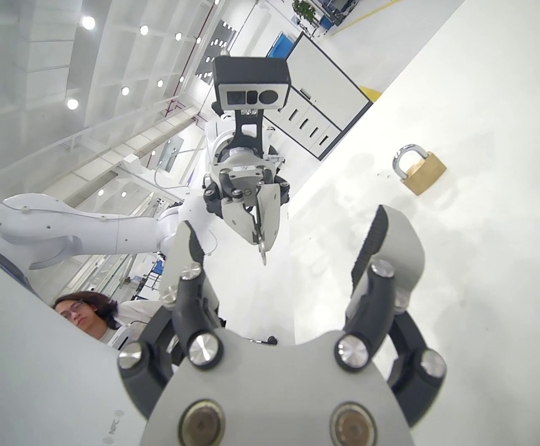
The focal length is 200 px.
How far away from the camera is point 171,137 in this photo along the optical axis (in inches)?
209.22

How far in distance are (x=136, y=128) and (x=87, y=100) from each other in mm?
1678

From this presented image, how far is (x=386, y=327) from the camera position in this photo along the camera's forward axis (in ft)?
0.215

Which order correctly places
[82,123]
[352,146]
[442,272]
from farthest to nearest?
[82,123], [352,146], [442,272]

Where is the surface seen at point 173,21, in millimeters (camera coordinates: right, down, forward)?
(-2097, -3966, 3951)

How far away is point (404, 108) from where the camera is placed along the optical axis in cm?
34.5

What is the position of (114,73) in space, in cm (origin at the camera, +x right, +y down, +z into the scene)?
(-289.3, -250.2, 342.5)

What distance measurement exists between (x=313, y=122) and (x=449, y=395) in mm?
2238

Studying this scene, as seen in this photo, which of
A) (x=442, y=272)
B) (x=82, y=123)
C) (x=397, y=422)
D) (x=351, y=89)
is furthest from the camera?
(x=82, y=123)

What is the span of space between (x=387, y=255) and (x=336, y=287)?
221 millimetres

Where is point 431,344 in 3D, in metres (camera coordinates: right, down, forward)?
(0.131, 0.111, 0.160)

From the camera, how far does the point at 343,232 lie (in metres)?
0.327

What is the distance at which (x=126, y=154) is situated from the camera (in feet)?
14.376

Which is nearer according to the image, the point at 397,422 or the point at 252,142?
the point at 397,422

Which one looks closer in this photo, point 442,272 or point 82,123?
point 442,272

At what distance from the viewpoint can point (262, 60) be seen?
6.53 inches

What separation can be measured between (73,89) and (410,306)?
183.99 inches

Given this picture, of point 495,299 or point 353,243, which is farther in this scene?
point 353,243

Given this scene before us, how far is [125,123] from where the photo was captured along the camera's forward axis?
4.442m

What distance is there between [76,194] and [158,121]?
112.38 inches

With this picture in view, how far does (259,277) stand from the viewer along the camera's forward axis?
85.69 inches

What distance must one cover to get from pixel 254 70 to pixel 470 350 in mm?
272

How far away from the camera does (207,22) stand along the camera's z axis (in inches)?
185.56
